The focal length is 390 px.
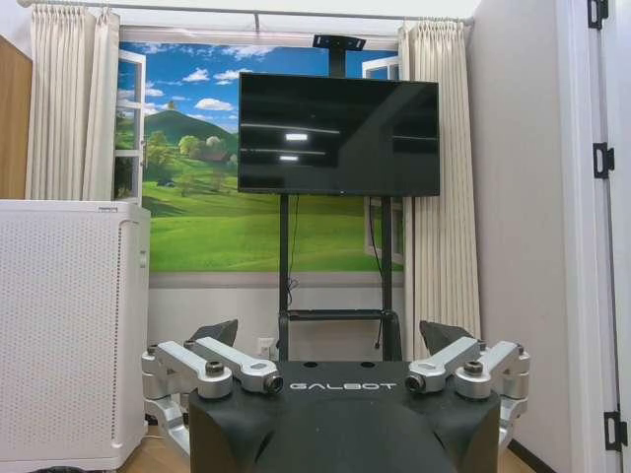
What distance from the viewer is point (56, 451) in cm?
141.4

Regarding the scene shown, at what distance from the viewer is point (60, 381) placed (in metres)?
1.419

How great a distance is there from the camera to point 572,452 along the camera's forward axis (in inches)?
51.16

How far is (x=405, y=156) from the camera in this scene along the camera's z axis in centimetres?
183.2

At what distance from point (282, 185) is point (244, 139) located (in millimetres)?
273

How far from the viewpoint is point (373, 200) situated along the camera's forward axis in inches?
80.14

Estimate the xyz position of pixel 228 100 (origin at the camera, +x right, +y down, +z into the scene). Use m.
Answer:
(-0.435, -0.741, 2.029)

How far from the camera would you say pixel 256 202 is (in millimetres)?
2014

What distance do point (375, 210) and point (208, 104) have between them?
1.038 metres

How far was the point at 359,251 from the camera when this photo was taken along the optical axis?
203.3 cm

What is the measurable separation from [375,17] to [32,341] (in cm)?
214.5

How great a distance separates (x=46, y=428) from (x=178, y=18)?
1979 millimetres

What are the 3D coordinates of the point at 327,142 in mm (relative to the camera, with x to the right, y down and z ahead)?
(79, -457, 1797)

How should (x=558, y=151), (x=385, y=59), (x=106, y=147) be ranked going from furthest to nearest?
(x=385, y=59) → (x=106, y=147) → (x=558, y=151)

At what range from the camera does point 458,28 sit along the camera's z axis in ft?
6.565

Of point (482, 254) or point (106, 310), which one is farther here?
point (482, 254)

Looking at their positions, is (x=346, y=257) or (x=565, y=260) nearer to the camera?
(x=565, y=260)

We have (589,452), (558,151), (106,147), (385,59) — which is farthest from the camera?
(385,59)

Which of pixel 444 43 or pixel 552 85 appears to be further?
pixel 444 43

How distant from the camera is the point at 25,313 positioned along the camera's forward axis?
1.418 metres

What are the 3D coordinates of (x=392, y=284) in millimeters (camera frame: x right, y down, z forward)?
(430, 230, 2027)

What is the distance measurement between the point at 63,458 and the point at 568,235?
1988 millimetres

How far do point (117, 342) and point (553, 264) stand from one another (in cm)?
166.5
